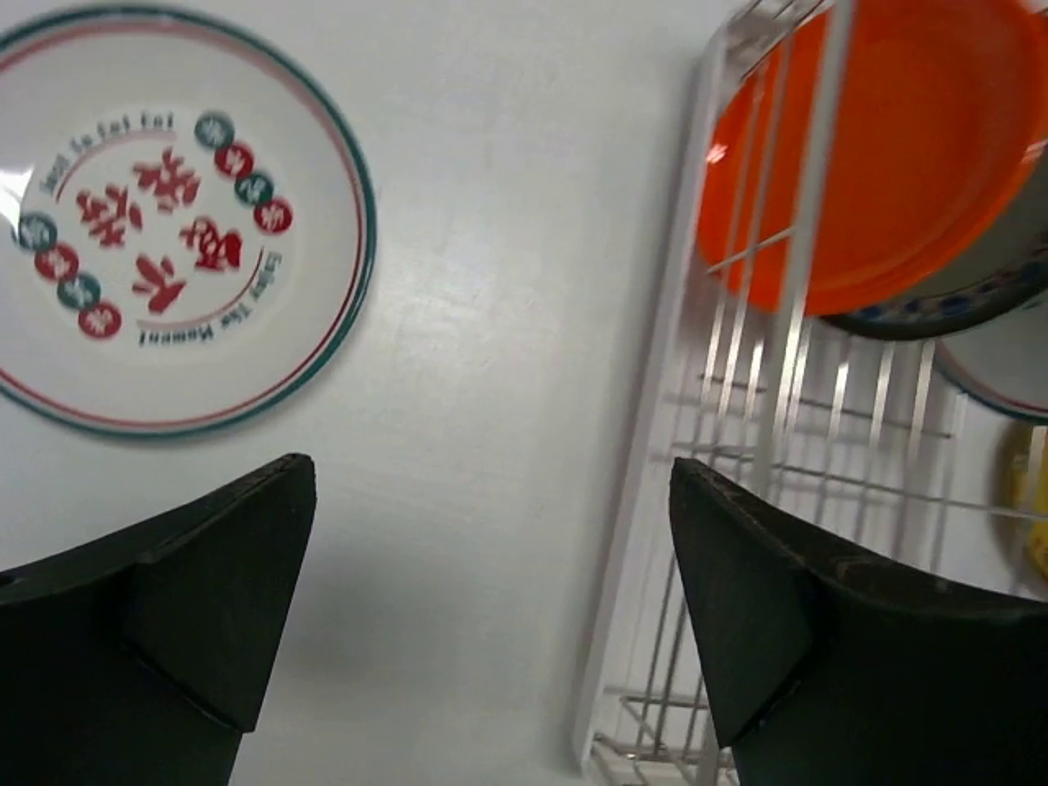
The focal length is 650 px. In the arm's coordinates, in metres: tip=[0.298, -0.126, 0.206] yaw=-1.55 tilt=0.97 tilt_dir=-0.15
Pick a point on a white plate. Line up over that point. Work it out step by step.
White plate: pixel (187, 197)
Going straight down, the gripper lands at: (413, 453)
Error right in the image ≈ -0.112 m
Error up in the image ≈ 0.125 m
Image right, in the arm's axes = (cos(yaw), sin(yaw)) = (cos(-1.55), sin(-1.55)) = (0.021, -1.000)
Image up, in the arm's axes = (-sin(yaw), cos(yaw)) = (1.000, 0.021)
Move = error right · image right + error up · image up = -0.112 · (0.021, -1.000) + 0.125 · (1.000, 0.021) = (0.123, 0.115) m
Target = tip + move = (0.298, -0.126) + (0.123, 0.115) = (0.421, -0.011) m
Distance to move = √(0.123² + 0.115²) = 0.168 m
Lined up before the move (within 0.02 m)? 0.168 ≥ 0.02, so no
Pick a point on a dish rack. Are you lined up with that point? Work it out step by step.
Dish rack: pixel (842, 426)
Going straight down, the gripper lands at: (413, 453)
Error right in the image ≈ 0.253 m
Error up in the image ≈ 0.015 m
Image right, in the arm's axes = (cos(yaw), sin(yaw)) = (cos(-1.55), sin(-1.55)) = (0.021, -1.000)
Image up, in the arm's axes = (-sin(yaw), cos(yaw)) = (1.000, 0.021)
Move = error right · image right + error up · image up = 0.253 · (0.021, -1.000) + 0.015 · (1.000, 0.021) = (0.020, -0.253) m
Target = tip + move = (0.298, -0.126) + (0.020, -0.253) = (0.318, -0.379) m
Distance to move = √(0.020² + (-0.253)²) = 0.254 m
Lined up (within 0.02 m)? 0.254 ≥ 0.02, so no
